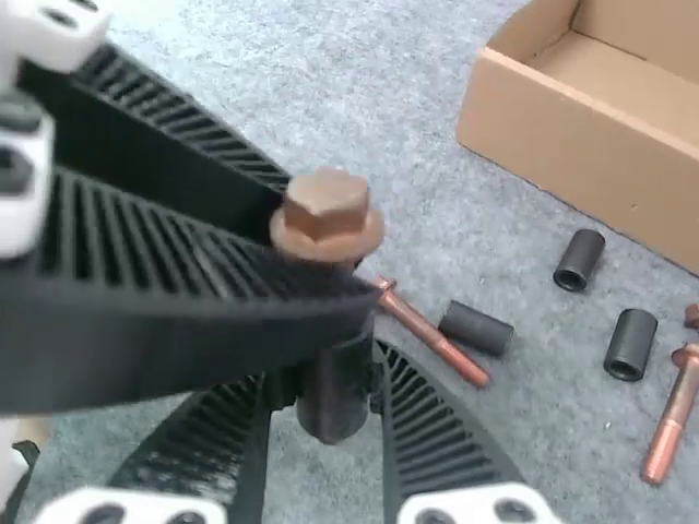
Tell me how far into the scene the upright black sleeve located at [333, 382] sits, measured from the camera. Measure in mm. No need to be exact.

Somewhere near 115 millimeters.

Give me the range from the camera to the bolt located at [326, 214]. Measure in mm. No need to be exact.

Roughly 74 millimeters from the viewpoint.

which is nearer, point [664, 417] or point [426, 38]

Point [664, 417] sits closer.

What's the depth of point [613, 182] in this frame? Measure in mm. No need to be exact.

That's 278 millimeters.

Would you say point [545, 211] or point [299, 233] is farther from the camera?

That would be point [545, 211].

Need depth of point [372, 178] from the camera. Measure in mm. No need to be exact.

It's about 312 millimeters away.

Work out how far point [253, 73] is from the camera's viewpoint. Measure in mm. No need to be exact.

359 millimeters from the camera.

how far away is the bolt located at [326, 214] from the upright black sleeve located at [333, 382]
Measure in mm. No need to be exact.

The distance is about 54 millimeters.

